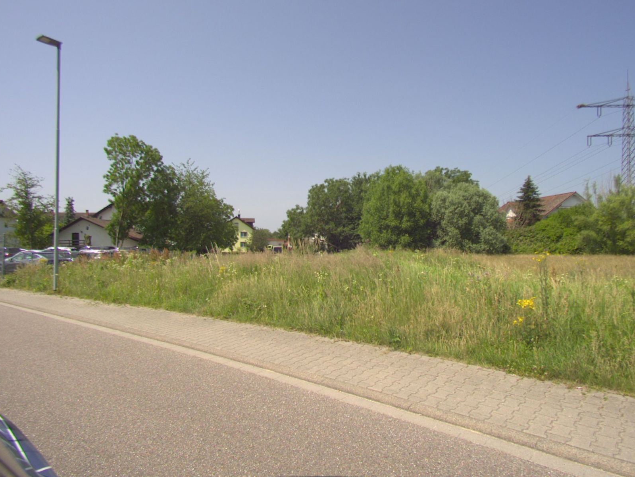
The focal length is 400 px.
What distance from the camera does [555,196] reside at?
74.0 metres

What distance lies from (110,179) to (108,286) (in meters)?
44.5

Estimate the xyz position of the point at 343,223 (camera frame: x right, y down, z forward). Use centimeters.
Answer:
(364, -200, 5426)

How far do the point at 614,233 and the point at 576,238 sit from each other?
5732 millimetres

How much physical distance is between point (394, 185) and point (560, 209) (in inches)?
1183

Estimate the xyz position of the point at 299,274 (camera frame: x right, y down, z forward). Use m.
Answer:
(-0.36, 0.71, 8.14)

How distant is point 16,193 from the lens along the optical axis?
51.9 metres

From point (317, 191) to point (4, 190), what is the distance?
130ft

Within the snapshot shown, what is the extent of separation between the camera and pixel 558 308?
507 centimetres

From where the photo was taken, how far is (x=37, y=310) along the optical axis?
9289 millimetres

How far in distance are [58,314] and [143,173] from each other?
49948 millimetres

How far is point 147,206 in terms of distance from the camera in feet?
190

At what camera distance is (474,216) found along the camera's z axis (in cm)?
4563

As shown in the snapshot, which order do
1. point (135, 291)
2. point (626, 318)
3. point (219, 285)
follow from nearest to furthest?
point (626, 318) → point (219, 285) → point (135, 291)

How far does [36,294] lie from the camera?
1270 cm

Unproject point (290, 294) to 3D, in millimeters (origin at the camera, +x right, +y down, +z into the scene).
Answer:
(-492, 992, 7267)

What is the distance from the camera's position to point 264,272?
9.30 metres

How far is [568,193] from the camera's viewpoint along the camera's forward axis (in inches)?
2784

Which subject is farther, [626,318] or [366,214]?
[366,214]

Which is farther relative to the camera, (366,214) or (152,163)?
(152,163)

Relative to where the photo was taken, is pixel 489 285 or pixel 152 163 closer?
pixel 489 285

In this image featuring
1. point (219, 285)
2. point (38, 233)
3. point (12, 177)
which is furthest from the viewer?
point (38, 233)

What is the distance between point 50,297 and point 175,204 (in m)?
48.8
